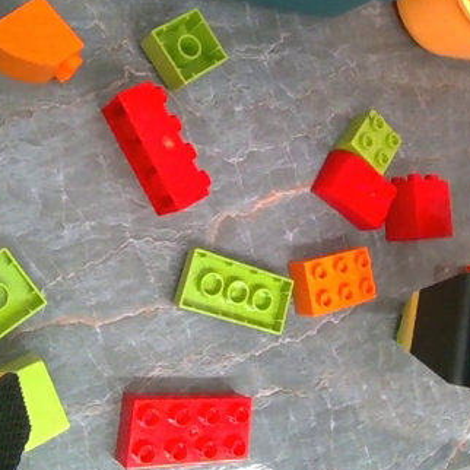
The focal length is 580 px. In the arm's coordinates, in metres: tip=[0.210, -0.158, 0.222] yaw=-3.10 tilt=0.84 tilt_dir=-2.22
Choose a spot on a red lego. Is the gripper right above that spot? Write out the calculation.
Red lego: pixel (146, 130)
Spot straight below the gripper: (43, 327)
Error right in the image ≈ 0.036 m
Error up in the image ≈ 0.093 m
Image right, in the arm's axes = (cos(yaw), sin(yaw)) = (cos(-3.10), sin(-3.10)) = (-0.999, -0.042)
Image up, in the arm's axes = (-sin(yaw), cos(yaw)) = (0.042, -0.999)
Move = error right × image right + error up × image up = 0.036 × (-0.999, -0.042) + 0.093 × (0.042, -0.999) = (-0.032, -0.094) m
Target = tip + move = (0.210, -0.158) + (-0.032, -0.094) = (0.178, -0.252) m
Length of the move = √((-0.032)² + (-0.094)²) = 0.099 m
Lined up (within 0.02 m)? 0.099 ≥ 0.02, so no
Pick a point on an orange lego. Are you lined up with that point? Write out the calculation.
Orange lego: pixel (29, 45)
Spot straight below the gripper: (43, 327)
Error right in the image ≈ -0.019 m
Error up in the image ≈ 0.124 m
Image right, in the arm's axes = (cos(yaw), sin(yaw)) = (cos(-3.10), sin(-3.10)) = (-0.999, -0.042)
Image up, in the arm's axes = (-sin(yaw), cos(yaw)) = (0.042, -0.999)
Move = error right × image right + error up × image up = -0.019 × (-0.999, -0.042) + 0.124 × (0.042, -0.999) = (0.024, -0.123) m
Target = tip + move = (0.210, -0.158) + (0.024, -0.123) = (0.234, -0.281) m
Length of the move = √(0.024² + (-0.123)²) = 0.125 m
Lined up (within 0.02 m)? 0.125 ≥ 0.02, so no
